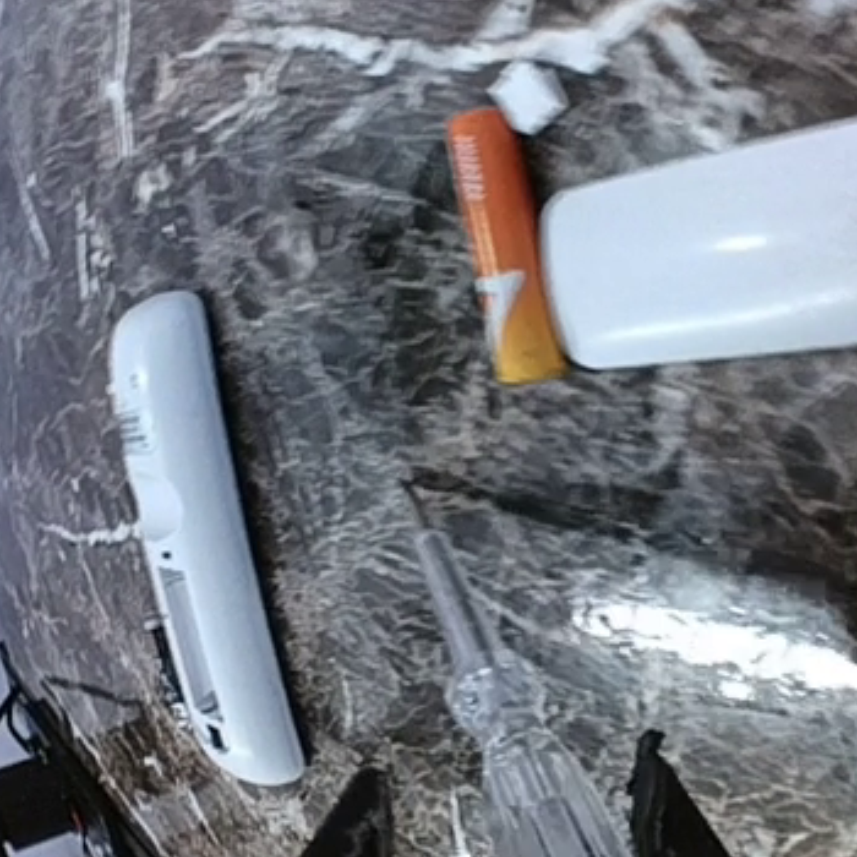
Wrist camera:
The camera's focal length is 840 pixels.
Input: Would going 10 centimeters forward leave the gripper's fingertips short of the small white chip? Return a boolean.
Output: false
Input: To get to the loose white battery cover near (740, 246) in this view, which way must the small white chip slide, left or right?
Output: right
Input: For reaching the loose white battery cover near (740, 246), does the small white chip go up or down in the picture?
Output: down
